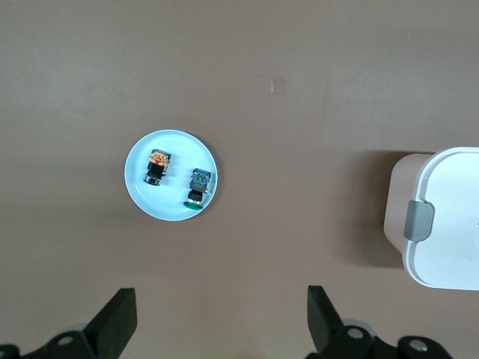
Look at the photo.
From the wrist camera view, is the white lidded box at [441, 221] on the gripper's left side? (Y/N)
N
What is the depth value of the white lidded box at [441, 221]? A rough figure will do.
about 0.46m
